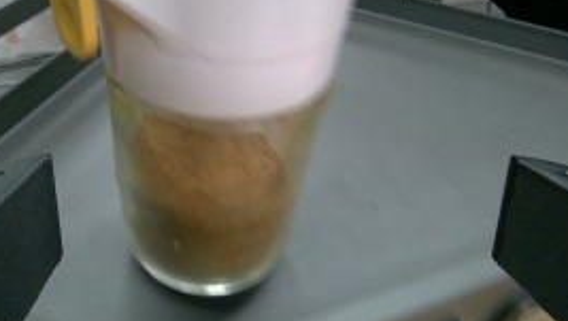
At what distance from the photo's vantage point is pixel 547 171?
9.0 cm

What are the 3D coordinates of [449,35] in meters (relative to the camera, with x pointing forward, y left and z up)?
(0.373, -0.129, 0.099)

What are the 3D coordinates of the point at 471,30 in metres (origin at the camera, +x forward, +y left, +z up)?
(0.370, -0.143, 0.101)

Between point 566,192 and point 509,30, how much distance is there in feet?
1.050

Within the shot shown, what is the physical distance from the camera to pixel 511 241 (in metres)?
0.100

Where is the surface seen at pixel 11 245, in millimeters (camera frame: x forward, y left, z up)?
(78, 49, -15)

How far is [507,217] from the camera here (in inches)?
3.96

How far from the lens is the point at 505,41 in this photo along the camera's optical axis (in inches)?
14.39

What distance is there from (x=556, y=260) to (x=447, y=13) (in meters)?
0.321

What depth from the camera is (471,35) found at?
37.1 centimetres

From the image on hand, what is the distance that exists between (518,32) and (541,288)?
320mm

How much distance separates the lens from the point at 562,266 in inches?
3.43

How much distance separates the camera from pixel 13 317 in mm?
77

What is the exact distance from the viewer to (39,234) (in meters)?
0.089

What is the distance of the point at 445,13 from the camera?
1.216 ft
